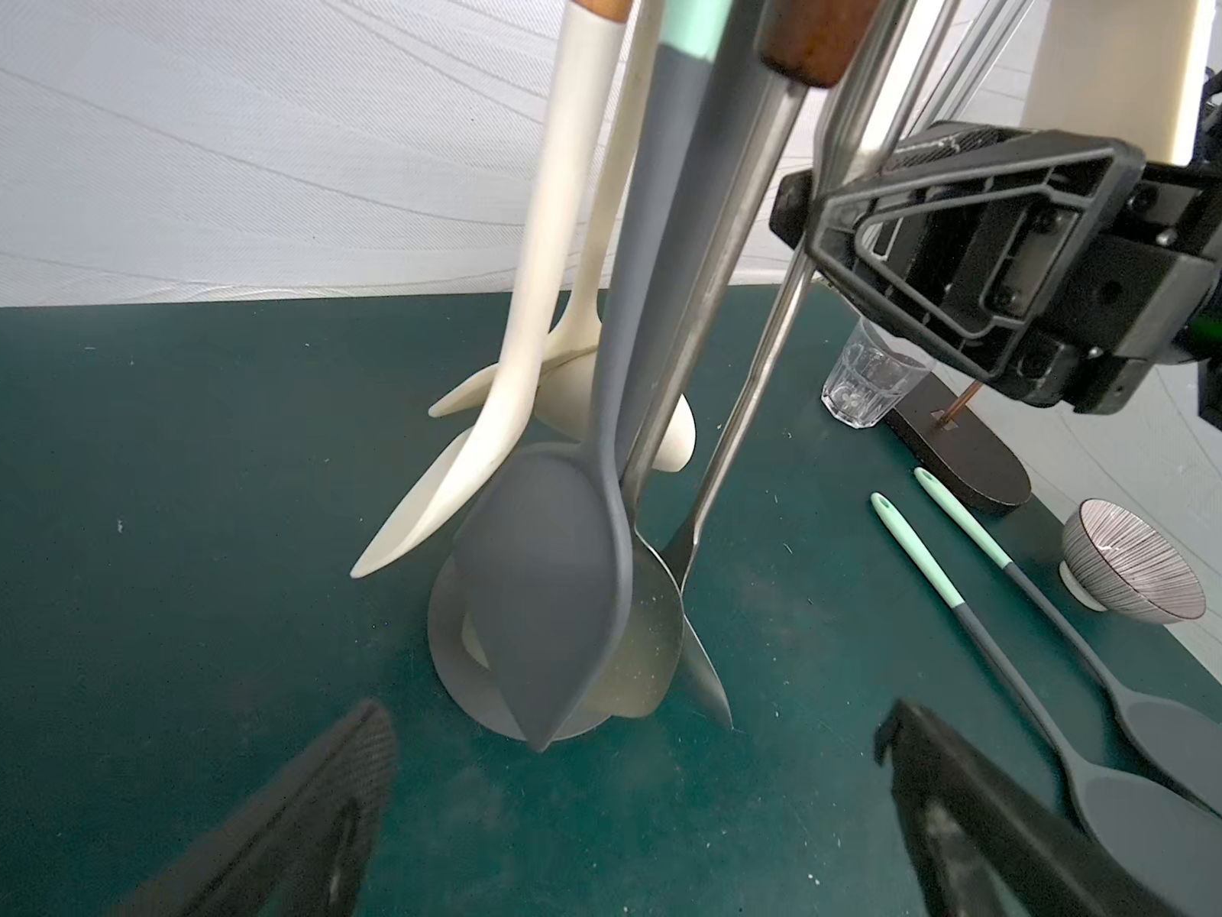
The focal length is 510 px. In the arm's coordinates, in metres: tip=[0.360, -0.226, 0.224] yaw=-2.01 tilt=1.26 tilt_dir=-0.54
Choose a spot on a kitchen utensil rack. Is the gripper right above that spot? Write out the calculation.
Kitchen utensil rack: at (445, 636)
Going straight down, the gripper lands at: (510, 879)
Offset right in the image ≈ -0.055 m
Offset up in the image ≈ 0.100 m
Image right, in the arm's axes = (cos(yaw), sin(yaw)) = (cos(-2.01), sin(-2.01)) = (-0.425, -0.905)
Image up, in the arm's axes = (-sin(yaw), cos(yaw)) = (0.905, -0.425)
Move = offset right × image right + offset up × image up = -0.055 × (-0.425, -0.905) + 0.100 × (0.905, -0.425) = (0.114, 0.007) m
Target = tip + move = (0.360, -0.226) + (0.114, 0.007) = (0.474, -0.219) m
Length of the move = √(0.114² + 0.007²) = 0.114 m
Lined up (within 0.02 m)? 0.114 ≥ 0.02, so no
